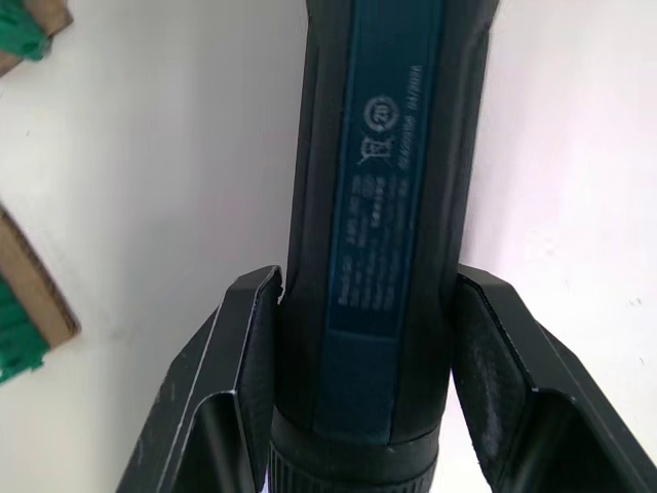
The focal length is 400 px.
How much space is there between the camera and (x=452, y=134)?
0.072 meters

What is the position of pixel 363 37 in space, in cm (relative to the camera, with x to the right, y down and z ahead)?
(0.6, -3.4, 6.8)

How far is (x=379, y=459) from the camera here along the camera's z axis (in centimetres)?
7.6

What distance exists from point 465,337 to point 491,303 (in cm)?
1.1

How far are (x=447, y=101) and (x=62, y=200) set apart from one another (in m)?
0.109

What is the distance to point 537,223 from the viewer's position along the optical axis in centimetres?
10.1

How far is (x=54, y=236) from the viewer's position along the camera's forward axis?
11.7cm

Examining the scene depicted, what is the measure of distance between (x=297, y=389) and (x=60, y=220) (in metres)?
0.089

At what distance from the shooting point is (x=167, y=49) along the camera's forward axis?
10.3 centimetres

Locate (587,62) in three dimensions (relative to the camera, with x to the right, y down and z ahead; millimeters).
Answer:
(59, -41, 91)

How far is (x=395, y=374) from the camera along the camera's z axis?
7.6 cm

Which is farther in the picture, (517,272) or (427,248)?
(517,272)

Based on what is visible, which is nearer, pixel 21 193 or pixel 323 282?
pixel 323 282

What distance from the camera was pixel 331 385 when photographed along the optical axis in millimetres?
75

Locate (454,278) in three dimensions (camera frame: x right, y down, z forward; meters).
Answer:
(0.024, 0.007, 0.078)

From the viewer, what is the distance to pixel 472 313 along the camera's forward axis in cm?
7.4

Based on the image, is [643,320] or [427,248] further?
[643,320]

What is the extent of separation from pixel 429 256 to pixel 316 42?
45 mm

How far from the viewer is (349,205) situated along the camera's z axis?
0.071 m

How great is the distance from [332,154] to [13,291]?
0.112 m

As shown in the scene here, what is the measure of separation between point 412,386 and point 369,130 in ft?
0.159
